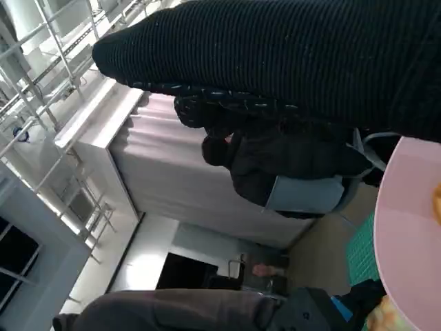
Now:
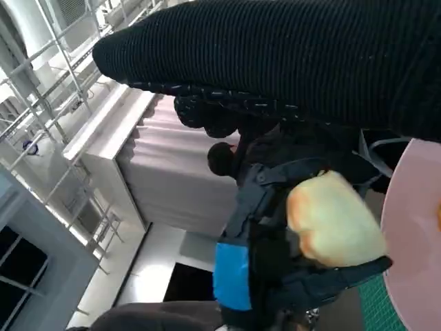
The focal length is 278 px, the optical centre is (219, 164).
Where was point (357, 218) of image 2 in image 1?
moved
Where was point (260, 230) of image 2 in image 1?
moved
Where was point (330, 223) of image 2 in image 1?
moved
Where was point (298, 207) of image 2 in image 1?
moved
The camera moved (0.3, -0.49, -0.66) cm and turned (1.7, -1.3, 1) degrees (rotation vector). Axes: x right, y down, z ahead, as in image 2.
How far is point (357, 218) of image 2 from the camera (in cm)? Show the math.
Match in image 1: it moved, so can't triangulate
Estimated depth: about 14.8 cm
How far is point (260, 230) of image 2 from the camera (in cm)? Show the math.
Match in image 1: it moved, so can't triangulate
Estimated depth: about 16.8 cm
